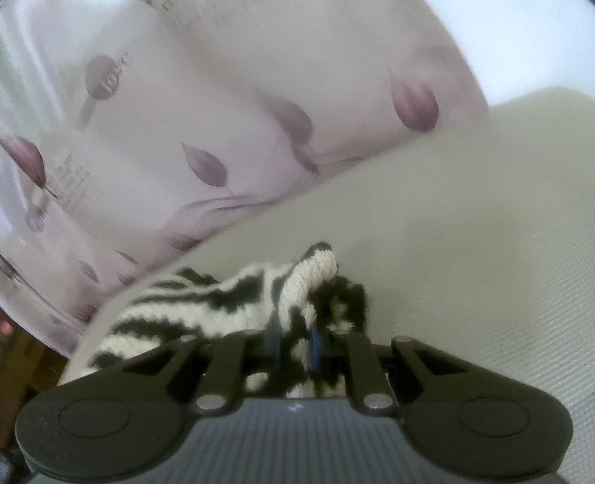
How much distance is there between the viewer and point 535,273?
0.129m

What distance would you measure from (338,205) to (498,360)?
23.4 cm

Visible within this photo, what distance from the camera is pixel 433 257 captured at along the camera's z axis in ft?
0.625

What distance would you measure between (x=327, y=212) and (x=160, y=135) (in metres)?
0.271

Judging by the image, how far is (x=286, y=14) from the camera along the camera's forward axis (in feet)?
0.761

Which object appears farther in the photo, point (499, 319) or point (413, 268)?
point (413, 268)

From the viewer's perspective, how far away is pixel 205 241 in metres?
0.481

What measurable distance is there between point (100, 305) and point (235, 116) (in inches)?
28.47

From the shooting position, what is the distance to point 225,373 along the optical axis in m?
0.065

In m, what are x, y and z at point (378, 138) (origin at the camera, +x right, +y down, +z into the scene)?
(0.102, -0.130, 0.333)

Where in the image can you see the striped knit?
(222, 305)

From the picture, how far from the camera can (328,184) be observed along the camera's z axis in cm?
36.7

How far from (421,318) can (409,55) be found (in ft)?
0.959

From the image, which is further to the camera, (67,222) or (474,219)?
(67,222)

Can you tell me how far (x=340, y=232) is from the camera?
0.910 feet

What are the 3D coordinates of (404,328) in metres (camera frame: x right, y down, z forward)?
(0.068, 0.054, 0.165)

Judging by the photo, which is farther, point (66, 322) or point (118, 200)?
point (66, 322)

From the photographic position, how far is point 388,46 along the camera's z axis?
258mm
